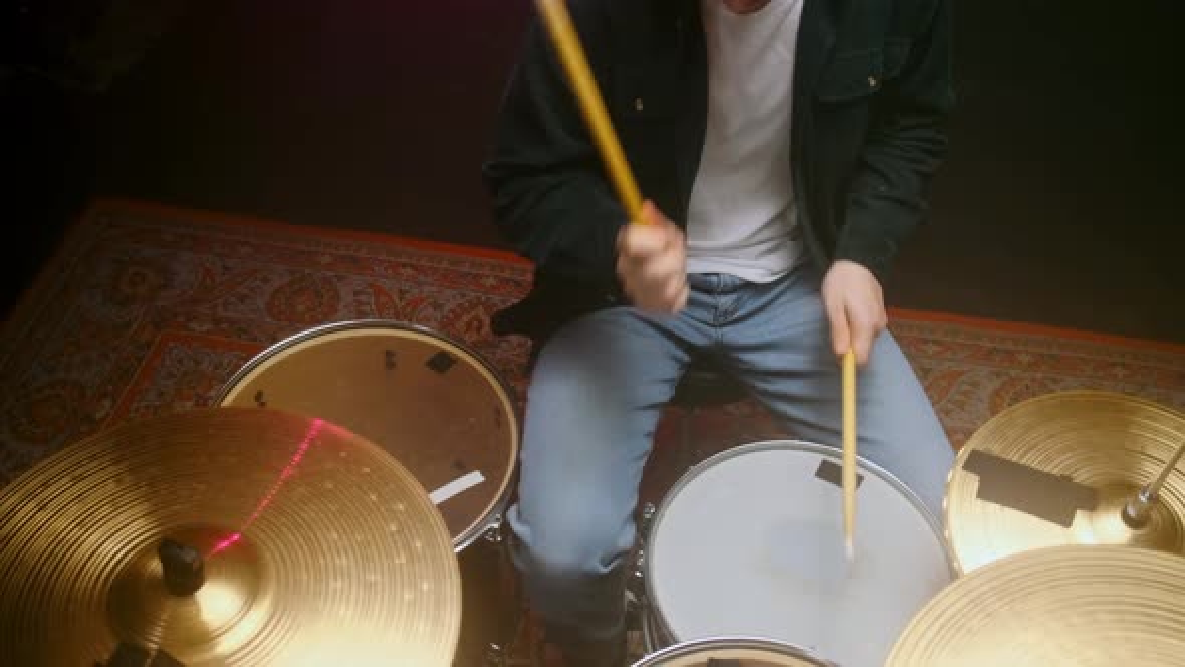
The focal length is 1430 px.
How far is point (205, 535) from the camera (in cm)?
147.8
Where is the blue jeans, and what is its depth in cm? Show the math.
Position in the image: (629, 402)
Edge pixels: (509, 511), (890, 338)
Span in the image = sqrt((890 - 509)**2 + (511 - 338)**2) = 418 px
Physical span ~ 53.2 cm
Depth = focal length * physical span / span in the image = 1430 * 53.2 / 418 = 182.0 cm
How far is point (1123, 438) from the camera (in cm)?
161.8
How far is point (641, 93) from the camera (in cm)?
180.0
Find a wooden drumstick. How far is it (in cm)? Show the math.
Position in the image: (848, 451)
Edge pixels: (848, 350), (848, 559)
Span in the image = 559 - 350 = 209 px
Physical span ~ 24.2 cm
Depth = focal length * physical span / span in the image = 1430 * 24.2 / 209 = 165.6 cm
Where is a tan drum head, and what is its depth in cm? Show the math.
Position in the image: (398, 408)
Edge pixels: (270, 348), (515, 465)
Span in the image = sqrt((515 - 270)**2 + (465 - 348)**2) = 272 px
Physical span ~ 34.9 cm
Depth = focal length * physical span / span in the image = 1430 * 34.9 / 272 = 183.5 cm
